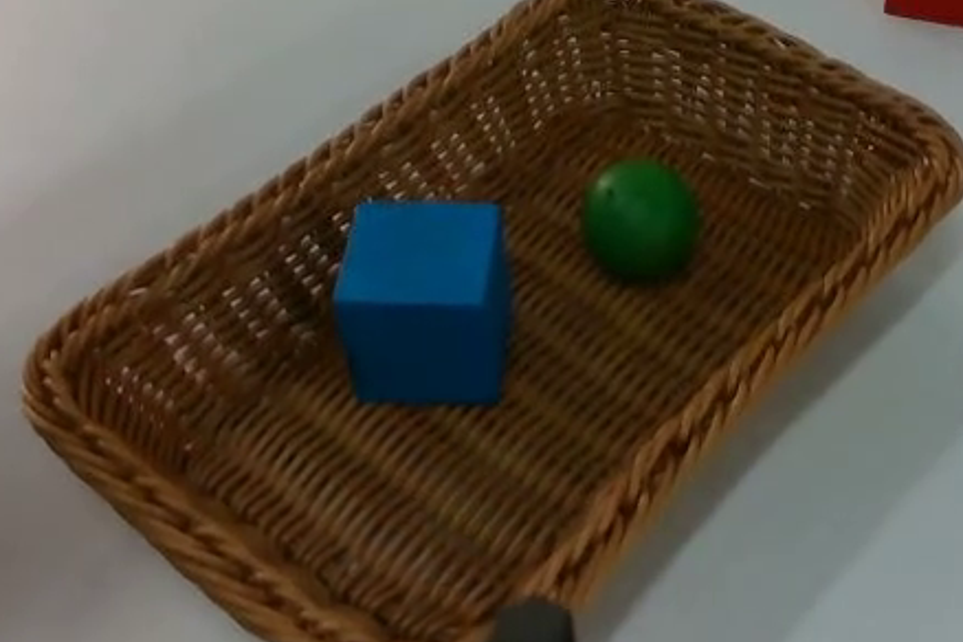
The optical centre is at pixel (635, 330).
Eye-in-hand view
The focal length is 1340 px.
position of the green ball wrt camera, x right, y up, z backward, units centimetres? (0.2, 4.6, -48.5)
